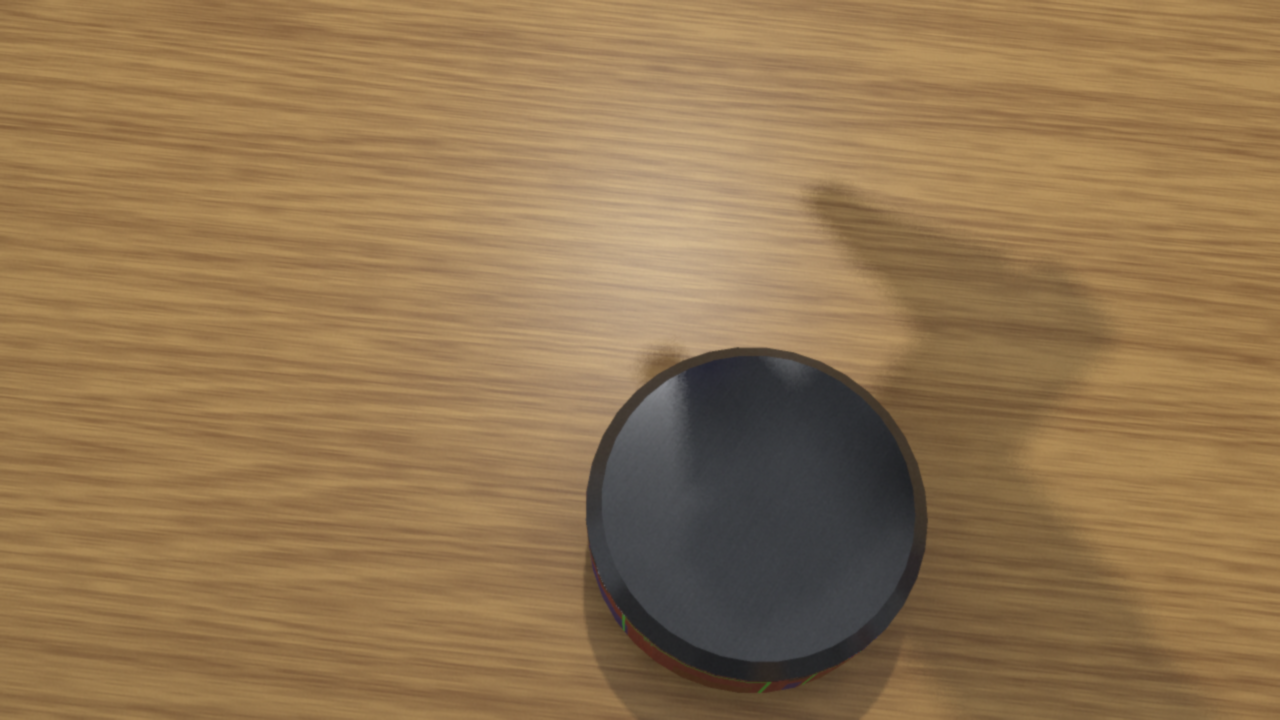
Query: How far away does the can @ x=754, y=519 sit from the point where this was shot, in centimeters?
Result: 29.3 cm
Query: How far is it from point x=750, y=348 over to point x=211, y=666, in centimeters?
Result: 16.3 cm
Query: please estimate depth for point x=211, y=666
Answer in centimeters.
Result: 31.3 cm
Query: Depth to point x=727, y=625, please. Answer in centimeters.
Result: 28.4 cm
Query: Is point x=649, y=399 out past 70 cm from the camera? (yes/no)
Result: no
